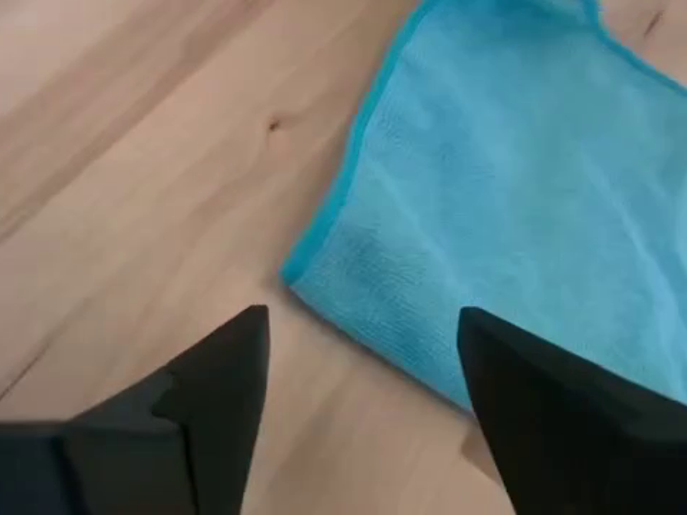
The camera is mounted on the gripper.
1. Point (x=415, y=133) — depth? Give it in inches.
6.6 inches
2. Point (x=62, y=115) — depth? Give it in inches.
4.8 inches
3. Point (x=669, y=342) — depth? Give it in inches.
7.9 inches
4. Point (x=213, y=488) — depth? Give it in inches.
2.5 inches
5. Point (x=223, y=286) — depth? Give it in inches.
5.1 inches
